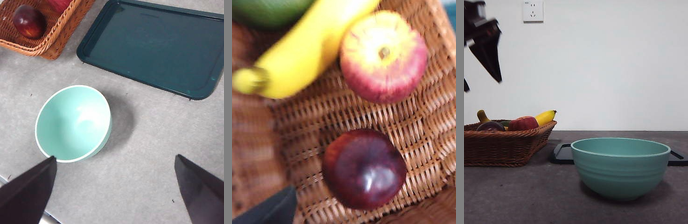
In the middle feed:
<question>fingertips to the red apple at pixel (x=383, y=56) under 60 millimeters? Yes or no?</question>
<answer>no</answer>
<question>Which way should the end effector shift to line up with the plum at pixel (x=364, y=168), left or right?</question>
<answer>left</answer>
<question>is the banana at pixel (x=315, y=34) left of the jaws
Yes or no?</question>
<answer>yes</answer>
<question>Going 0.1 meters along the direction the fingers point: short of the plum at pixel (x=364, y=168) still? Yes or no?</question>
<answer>no</answer>
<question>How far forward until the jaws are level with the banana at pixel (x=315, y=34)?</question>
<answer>13.7 centimeters</answer>
